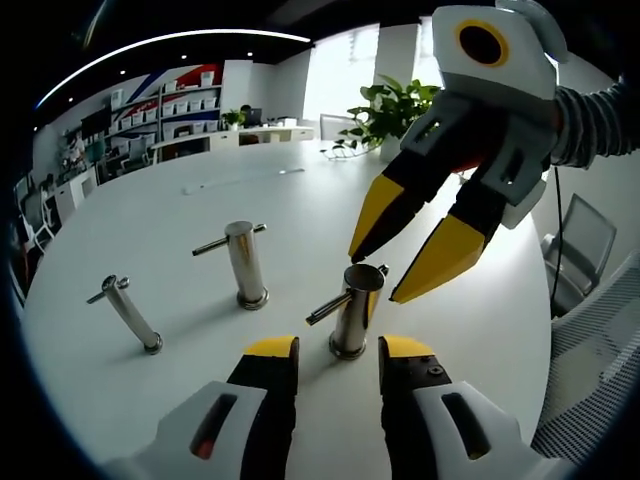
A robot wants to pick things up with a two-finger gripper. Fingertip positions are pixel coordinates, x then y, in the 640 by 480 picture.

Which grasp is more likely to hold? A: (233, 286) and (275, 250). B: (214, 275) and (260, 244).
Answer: A

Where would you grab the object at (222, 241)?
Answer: [[180, 283], [291, 252]]

